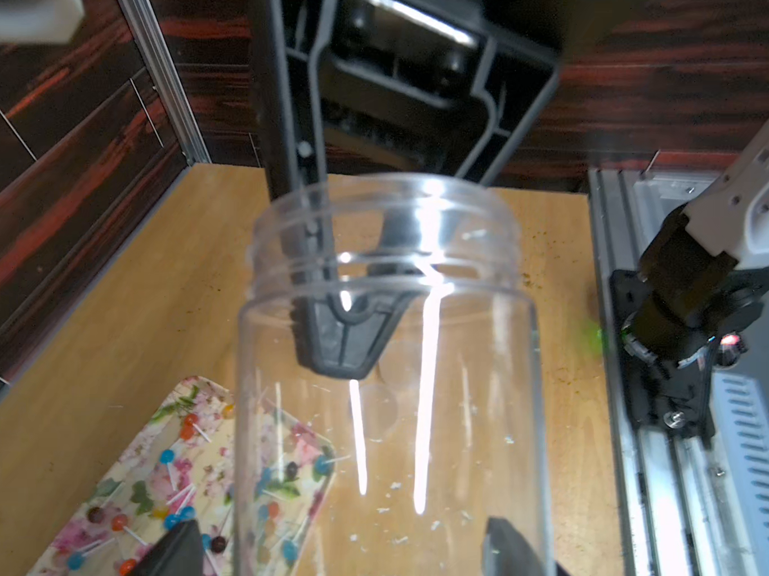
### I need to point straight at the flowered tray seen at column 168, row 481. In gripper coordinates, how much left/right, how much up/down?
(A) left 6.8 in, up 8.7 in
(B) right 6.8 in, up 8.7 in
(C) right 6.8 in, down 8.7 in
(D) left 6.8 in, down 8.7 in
D

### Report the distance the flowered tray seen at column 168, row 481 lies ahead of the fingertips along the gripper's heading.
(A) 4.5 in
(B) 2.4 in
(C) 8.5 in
C

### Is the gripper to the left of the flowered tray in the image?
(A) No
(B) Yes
A

